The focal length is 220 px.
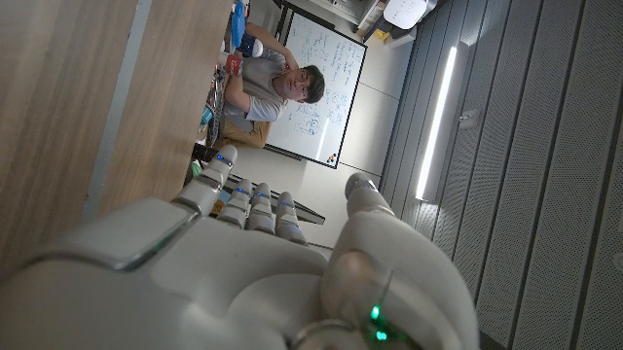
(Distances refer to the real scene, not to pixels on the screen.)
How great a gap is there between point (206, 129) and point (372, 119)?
6.244ft

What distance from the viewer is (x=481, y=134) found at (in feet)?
4.811

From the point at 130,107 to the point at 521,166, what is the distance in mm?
1688

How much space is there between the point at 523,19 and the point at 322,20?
1.430 m

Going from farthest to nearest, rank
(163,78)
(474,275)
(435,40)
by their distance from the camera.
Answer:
(435,40)
(474,275)
(163,78)

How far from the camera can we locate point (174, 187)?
1.313ft

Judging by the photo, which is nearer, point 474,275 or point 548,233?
point 548,233

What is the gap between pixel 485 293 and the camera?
123.3 centimetres

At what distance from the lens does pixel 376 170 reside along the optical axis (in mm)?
2426

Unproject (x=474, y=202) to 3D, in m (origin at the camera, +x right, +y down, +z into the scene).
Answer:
(1.088, 0.135, 1.404)

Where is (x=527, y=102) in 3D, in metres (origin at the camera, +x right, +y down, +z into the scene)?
(1.271, -0.416, 1.248)

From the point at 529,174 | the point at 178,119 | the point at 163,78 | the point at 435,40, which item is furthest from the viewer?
the point at 435,40

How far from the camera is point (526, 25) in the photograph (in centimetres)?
134.3

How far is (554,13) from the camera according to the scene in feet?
3.994

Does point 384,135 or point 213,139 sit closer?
point 213,139

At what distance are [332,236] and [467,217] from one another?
1262 millimetres

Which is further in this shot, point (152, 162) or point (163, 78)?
point (152, 162)

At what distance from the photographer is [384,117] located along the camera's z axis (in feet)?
7.907

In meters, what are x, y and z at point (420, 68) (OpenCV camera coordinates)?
(1.169, -1.072, 2.238)

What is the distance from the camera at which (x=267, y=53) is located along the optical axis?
130.3cm

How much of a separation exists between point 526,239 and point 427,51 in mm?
1836

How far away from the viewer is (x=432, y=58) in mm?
2091

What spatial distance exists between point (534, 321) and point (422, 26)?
8.351ft
